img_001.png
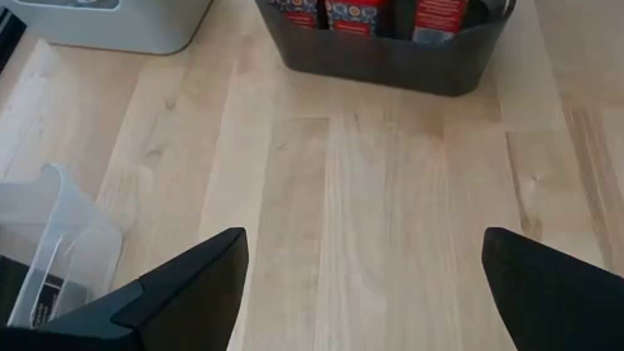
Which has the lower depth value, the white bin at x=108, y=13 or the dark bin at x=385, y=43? The dark bin.
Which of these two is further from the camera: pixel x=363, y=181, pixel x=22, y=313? Pixel x=363, y=181.
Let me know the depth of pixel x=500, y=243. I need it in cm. Approx. 9.5 cm.
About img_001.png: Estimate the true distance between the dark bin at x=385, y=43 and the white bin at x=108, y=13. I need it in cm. Approx. 24.9 cm.
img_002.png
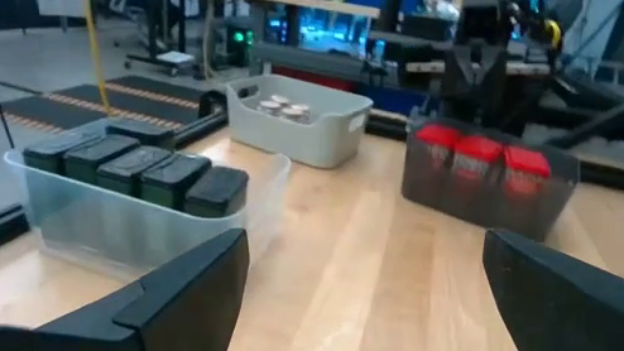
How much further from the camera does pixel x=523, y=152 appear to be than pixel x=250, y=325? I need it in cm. Approx. 18.1 cm.
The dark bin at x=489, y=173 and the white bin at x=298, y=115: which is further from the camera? The white bin.
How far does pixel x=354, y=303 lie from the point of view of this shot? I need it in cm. Approx. 33.0 cm.
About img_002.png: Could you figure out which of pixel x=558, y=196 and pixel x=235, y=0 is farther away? Pixel x=235, y=0.
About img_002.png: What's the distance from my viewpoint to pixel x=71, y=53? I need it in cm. Approx. 460.3 cm.
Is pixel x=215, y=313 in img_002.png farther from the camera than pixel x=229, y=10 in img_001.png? No.
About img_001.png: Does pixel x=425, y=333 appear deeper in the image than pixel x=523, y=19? No.
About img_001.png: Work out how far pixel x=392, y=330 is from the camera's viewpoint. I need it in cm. Approx. 25.8 cm.
